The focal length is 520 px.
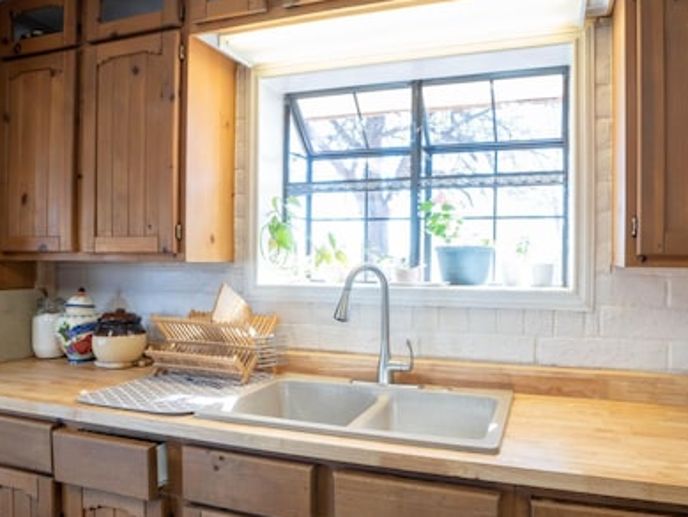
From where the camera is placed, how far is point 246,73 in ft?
7.16

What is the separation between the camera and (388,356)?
178cm

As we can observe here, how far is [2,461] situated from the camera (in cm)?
173

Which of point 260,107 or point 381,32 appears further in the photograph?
point 260,107

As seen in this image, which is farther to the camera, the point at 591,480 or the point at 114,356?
the point at 114,356

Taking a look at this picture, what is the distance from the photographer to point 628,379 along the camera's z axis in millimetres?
1557

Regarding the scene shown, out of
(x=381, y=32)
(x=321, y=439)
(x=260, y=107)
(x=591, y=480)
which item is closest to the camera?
(x=591, y=480)

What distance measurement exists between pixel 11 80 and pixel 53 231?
0.67 metres

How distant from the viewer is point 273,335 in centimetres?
198

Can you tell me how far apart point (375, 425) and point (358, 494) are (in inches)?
16.4

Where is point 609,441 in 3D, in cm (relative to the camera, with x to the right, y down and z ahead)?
(65, 45, 122)

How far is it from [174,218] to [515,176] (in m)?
1.32

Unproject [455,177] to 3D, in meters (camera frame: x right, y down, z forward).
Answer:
(0.46, -0.33, 2.11)

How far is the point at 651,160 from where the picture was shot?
4.28 feet

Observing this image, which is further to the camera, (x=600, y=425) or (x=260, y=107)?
(x=260, y=107)

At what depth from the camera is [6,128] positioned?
2246 mm

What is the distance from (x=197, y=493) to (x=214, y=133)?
1.30 m

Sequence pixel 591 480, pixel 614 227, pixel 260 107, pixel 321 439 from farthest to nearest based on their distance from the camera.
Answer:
1. pixel 260 107
2. pixel 614 227
3. pixel 321 439
4. pixel 591 480

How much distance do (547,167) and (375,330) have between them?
0.93m

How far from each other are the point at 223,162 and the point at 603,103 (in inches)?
56.0

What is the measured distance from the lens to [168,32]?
191 centimetres

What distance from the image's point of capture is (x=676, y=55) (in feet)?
4.21

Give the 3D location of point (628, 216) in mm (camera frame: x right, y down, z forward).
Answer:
(767, -112, 1344)
